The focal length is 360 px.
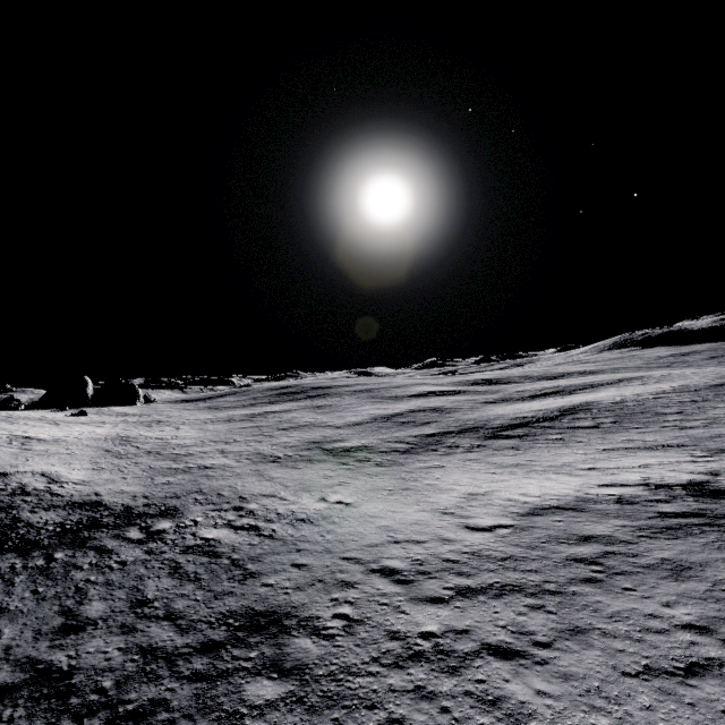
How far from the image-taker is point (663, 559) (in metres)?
11.6

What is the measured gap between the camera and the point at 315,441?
3641cm

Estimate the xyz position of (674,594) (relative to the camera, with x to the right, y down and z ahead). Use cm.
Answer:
(853, 633, 991)

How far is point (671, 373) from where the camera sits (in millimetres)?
52469

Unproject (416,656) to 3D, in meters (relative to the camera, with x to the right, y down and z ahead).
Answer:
(1.33, 7.24, 8.93)

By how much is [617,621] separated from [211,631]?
1126 cm

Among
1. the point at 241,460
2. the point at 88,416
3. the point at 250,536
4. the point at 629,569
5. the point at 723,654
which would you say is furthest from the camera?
the point at 88,416

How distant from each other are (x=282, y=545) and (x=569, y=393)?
4576 centimetres

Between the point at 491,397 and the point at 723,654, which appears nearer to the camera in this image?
the point at 723,654

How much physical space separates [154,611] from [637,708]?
13.4 meters

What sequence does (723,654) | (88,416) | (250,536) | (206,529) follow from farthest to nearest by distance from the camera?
(88,416) → (206,529) → (250,536) → (723,654)

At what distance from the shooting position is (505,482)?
20.6 metres

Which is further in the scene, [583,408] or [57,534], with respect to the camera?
[583,408]

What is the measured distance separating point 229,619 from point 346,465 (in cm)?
1645

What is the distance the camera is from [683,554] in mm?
11672

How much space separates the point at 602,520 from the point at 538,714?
9.76 meters

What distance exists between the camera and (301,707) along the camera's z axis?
26.2 feet

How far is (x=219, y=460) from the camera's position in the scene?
1227 inches

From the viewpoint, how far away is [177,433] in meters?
47.1

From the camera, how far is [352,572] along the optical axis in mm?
13008

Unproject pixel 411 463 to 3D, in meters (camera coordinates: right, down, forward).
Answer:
(3.63, 7.46, 26.67)

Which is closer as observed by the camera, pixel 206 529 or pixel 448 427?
pixel 206 529

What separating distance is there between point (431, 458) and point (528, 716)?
814 inches
